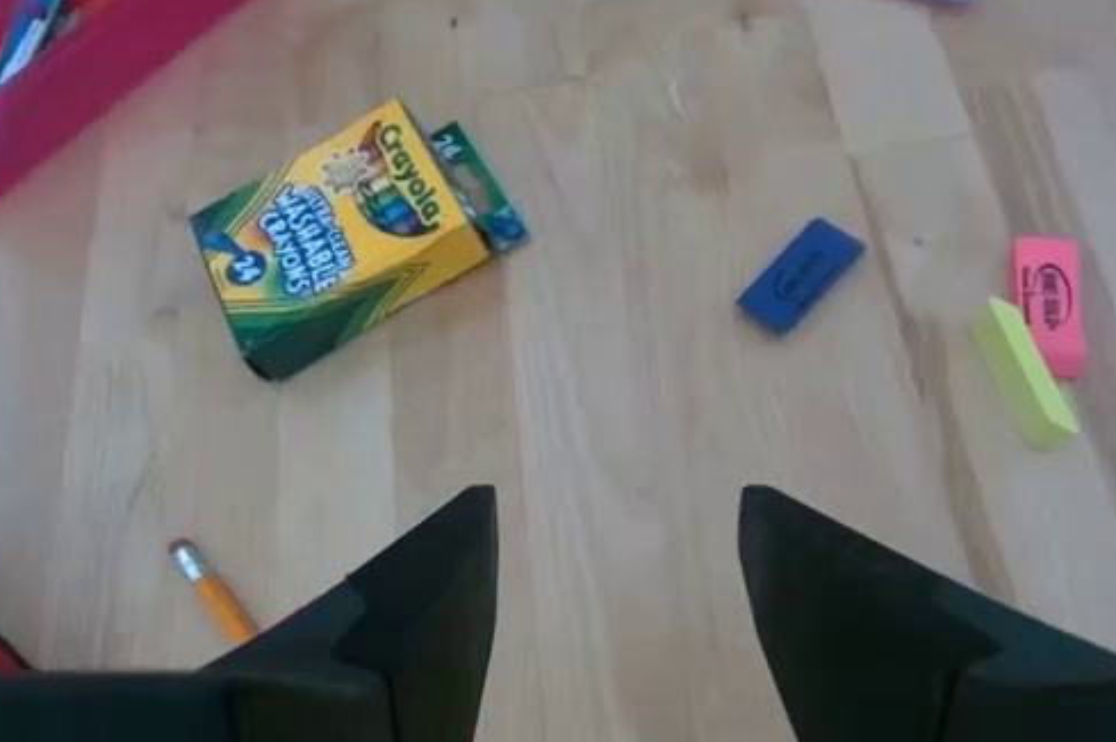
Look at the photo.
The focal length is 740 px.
<question>If a label said the blue eraser is shorter than the green-yellow crayon box at column 356, row 235, would the label be inaccurate?
(A) no
(B) yes</question>
<answer>(A) no</answer>
<question>If the green-yellow crayon box at column 356, row 235 and the blue eraser were each laid flat in a case, which would need the shorter case, the blue eraser or the green-yellow crayon box at column 356, row 235?
(A) the blue eraser
(B) the green-yellow crayon box</question>
<answer>(A) the blue eraser</answer>
<question>Which way should I slide the picture under the crop box to centre the blue eraser, right or left?
(A) right
(B) left</question>
<answer>(B) left</answer>
<question>If someone accidentally deleted half the image and the blue eraser vanished, which half went, right or left?
(A) left
(B) right</question>
<answer>(B) right</answer>
